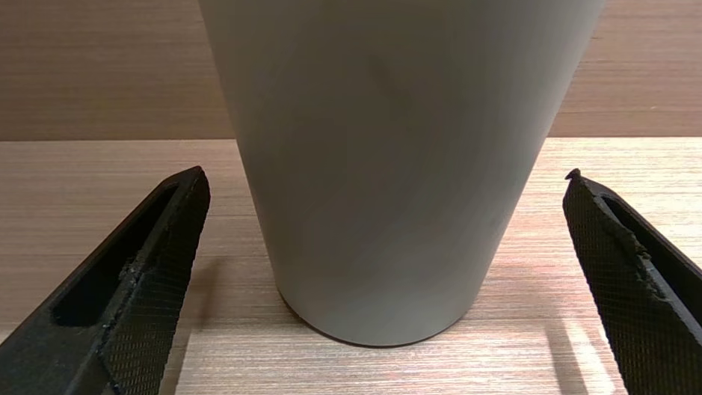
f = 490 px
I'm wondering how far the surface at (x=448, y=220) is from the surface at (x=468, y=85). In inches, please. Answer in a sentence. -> The segment joining the surface at (x=468, y=85) and the surface at (x=448, y=220) has a length of 1.2 inches.
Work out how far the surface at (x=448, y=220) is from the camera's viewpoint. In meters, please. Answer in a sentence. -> The camera sees the surface at (x=448, y=220) at a depth of 0.091 meters.
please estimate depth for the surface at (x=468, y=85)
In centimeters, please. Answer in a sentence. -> The estimated depth of the surface at (x=468, y=85) from the camera is 7.0 centimeters.
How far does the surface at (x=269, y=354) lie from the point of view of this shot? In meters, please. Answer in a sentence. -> The camera sees the surface at (x=269, y=354) at a depth of 0.127 meters.
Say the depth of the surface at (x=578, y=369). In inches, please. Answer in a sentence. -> From the viewpoint of this photo, the surface at (x=578, y=369) is 4.9 inches away.
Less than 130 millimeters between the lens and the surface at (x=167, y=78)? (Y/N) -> N
